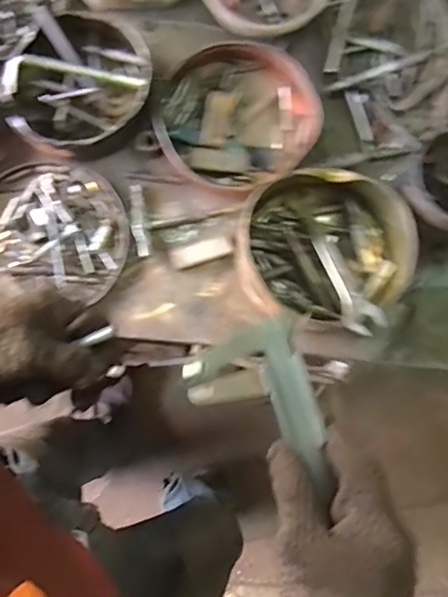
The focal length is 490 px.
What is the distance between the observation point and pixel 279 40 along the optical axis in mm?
657

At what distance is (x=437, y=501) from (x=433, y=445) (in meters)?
0.130

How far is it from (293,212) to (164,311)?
20.5 centimetres

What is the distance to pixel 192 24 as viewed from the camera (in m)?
0.641

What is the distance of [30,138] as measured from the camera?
1.891 feet

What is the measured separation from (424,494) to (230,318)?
0.979 m

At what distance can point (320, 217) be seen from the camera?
65.7 centimetres

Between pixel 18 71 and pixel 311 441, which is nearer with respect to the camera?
pixel 311 441

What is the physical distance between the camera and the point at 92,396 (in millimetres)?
418

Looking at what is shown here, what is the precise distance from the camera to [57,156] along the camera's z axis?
1.987 feet

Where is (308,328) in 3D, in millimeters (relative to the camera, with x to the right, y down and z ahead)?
(104, 34, 626)

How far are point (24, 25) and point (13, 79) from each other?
105mm

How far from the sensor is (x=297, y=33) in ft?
2.117

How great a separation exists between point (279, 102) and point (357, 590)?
54.6 cm

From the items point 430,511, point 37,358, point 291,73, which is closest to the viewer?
point 37,358

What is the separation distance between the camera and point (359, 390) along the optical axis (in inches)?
57.03

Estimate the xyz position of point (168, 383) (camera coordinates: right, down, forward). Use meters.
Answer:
(-0.147, 0.216, 1.312)

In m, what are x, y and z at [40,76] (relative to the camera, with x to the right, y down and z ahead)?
(-0.237, -0.287, 0.598)

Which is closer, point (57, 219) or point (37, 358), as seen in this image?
point (37, 358)

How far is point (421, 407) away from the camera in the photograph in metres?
1.407

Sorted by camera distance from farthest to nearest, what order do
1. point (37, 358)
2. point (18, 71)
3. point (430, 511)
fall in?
point (430, 511) → point (18, 71) → point (37, 358)

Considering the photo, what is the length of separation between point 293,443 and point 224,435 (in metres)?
0.929
